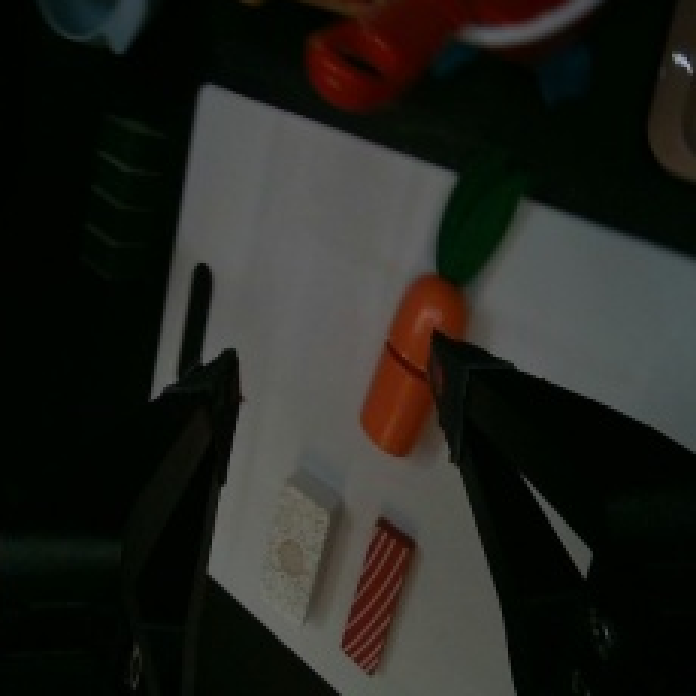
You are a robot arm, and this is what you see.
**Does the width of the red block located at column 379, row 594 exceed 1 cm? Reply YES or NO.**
YES

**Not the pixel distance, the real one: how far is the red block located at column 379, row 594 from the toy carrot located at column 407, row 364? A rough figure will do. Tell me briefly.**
I get 12 cm.

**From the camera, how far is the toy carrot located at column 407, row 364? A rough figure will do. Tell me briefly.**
It's roughly 26 cm from the lens.

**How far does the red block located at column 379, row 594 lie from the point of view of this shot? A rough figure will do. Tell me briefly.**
Depth: 30 cm.

